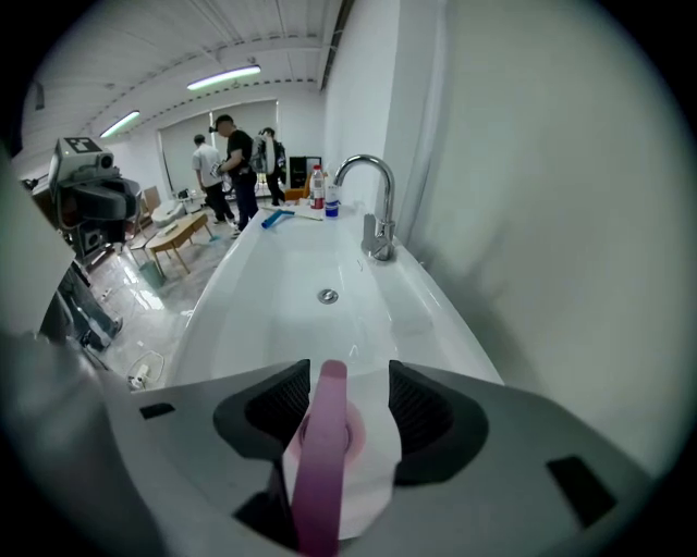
How far into the scene is point (x=331, y=147), counting from the camera? (in mm) Digits only. Answer: 1653
The round drain at (x=328, y=296) to point (x=206, y=314), how far? (in mm) Digits only. Answer: 318
Need depth of point (x=426, y=172) from the camera. (in mm) Digits only. Answer: 527
I need to know: is the curved chrome faucet at (x=389, y=203) over 200 mm from the camera? Return a boolean. Answer: true
What's the distance from my viewpoint to the round drain at (x=328, y=296)? (in mm) Digits only. Answer: 493
